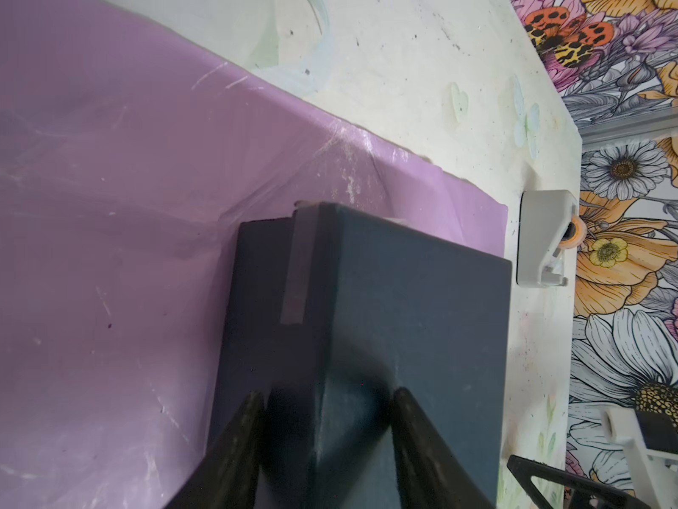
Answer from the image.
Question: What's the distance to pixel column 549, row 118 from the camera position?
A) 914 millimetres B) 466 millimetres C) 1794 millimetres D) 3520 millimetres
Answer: B

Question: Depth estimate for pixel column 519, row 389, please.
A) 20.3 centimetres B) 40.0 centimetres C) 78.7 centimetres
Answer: B

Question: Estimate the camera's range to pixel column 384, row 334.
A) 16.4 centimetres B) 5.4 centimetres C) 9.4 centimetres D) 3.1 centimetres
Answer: C

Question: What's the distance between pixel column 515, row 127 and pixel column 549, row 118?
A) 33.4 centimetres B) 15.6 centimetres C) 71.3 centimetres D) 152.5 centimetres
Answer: B

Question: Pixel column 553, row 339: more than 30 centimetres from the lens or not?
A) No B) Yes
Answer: B

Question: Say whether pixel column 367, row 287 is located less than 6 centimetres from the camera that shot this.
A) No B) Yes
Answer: A

